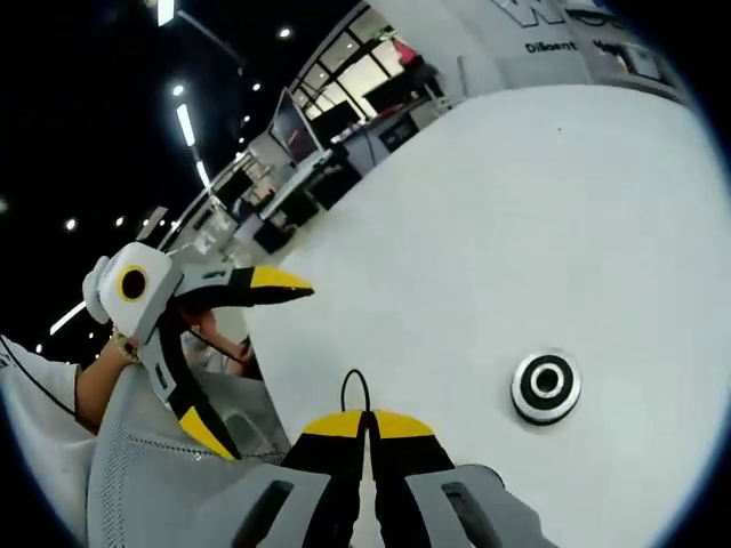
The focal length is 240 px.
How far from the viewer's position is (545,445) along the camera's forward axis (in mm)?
85

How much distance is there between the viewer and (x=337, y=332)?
255 mm

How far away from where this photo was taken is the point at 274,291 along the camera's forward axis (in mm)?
166

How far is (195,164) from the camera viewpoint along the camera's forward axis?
10.043 ft

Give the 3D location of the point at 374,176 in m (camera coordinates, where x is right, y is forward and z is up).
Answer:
(0.014, 0.568, 0.291)

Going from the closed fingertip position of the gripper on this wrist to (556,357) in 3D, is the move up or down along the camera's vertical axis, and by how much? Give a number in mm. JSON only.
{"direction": "up", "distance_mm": 25}

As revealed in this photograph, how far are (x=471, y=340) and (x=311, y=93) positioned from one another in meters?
4.673

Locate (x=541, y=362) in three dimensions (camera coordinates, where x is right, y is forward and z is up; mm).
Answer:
(94, 103, -39)

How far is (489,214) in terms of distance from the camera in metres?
0.232

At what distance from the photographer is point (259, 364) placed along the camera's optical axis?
0.309m

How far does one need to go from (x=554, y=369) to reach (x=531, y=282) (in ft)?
0.271

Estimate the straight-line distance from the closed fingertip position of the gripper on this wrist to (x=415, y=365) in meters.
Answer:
0.059

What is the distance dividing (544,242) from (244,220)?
3.540 meters

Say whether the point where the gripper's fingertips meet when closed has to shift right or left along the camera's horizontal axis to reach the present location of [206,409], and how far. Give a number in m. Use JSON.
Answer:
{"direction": "left", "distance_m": 0.116}

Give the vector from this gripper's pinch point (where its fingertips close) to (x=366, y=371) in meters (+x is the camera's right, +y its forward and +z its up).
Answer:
(-0.006, 0.073, -0.008)

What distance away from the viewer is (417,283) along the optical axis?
23.1 cm

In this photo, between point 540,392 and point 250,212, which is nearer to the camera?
point 540,392

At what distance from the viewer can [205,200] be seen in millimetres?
3732

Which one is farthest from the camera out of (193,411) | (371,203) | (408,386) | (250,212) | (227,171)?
(227,171)

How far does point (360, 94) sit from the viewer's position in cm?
274.9

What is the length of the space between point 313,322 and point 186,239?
506.8 centimetres

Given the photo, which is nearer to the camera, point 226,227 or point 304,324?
point 304,324

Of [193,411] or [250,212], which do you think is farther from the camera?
[250,212]

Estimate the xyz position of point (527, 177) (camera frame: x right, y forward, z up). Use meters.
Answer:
(0.199, 0.230, 0.142)

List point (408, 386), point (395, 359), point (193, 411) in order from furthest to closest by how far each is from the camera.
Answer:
point (395, 359)
point (408, 386)
point (193, 411)

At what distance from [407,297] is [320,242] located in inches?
11.27

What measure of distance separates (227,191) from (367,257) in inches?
127.33
